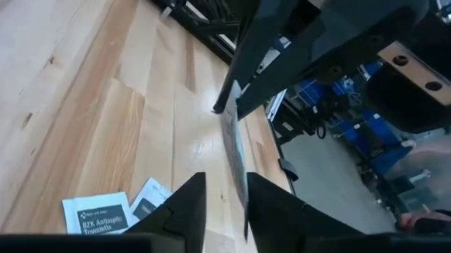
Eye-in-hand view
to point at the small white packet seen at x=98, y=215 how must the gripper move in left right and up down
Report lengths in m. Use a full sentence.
Aligning the claw with the small white packet seen at x=98, y=215 in the gripper frame takes 0.090 m to the left and 0.061 m down.
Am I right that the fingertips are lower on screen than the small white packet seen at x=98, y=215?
No.
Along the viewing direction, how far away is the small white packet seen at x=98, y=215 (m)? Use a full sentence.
Relative to the camera, the small white packet seen at x=98, y=215 sits at a depth of 0.188 m.
